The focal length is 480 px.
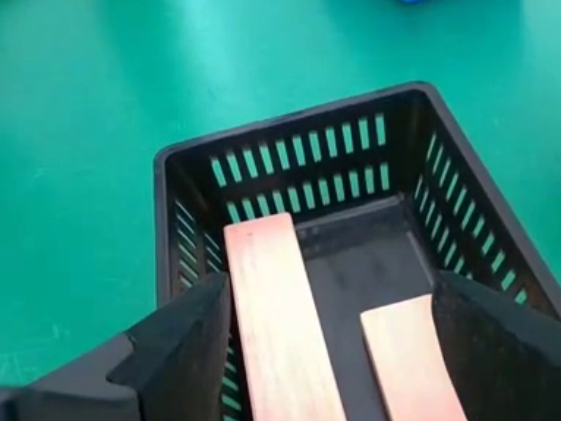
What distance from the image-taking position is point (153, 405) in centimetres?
6.2

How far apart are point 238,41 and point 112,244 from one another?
16.2cm

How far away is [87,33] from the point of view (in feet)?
1.146

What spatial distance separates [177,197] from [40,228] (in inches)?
4.21

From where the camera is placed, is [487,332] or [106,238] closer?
[487,332]

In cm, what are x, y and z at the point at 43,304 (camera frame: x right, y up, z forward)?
(-10.6, -4.2, 21.1)

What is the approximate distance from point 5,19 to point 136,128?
20.7cm

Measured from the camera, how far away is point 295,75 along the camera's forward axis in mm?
281

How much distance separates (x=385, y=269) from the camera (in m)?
0.192

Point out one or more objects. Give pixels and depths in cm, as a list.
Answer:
- tan bar [281,346]: 16.3 cm

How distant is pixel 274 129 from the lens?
0.584ft

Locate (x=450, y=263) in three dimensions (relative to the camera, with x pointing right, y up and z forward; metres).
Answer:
(0.064, -0.020, 0.177)

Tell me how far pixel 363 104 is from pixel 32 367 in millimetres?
169

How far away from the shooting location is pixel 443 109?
0.169 metres

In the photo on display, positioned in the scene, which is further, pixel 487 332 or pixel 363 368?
pixel 363 368

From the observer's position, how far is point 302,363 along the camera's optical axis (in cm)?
15.8

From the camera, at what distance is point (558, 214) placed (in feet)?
0.649
